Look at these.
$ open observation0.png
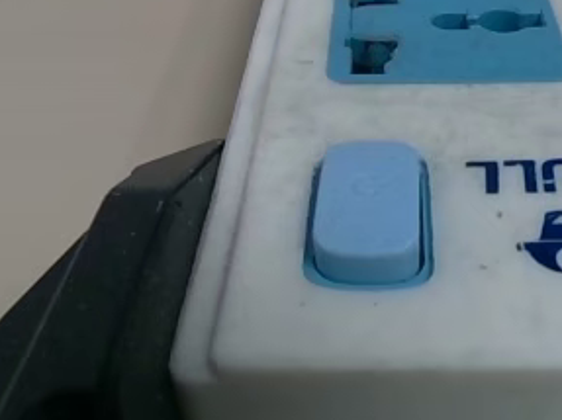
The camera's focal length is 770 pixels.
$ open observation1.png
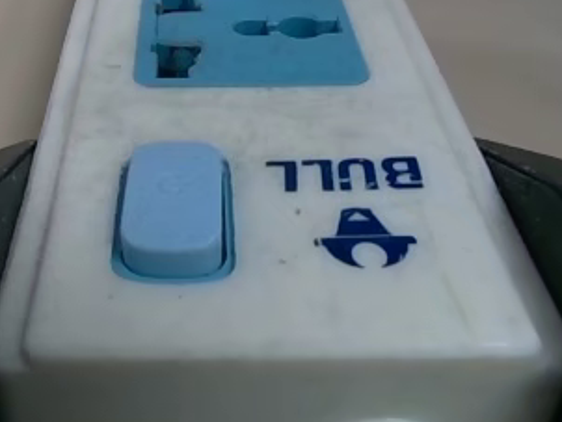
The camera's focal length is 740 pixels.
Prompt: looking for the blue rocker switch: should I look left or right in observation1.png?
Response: Left

